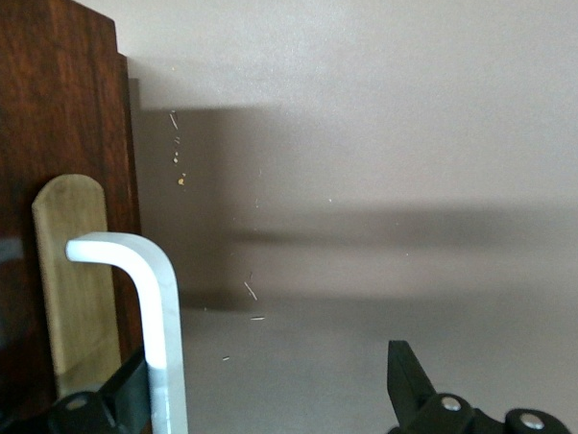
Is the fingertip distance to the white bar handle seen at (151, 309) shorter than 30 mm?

no

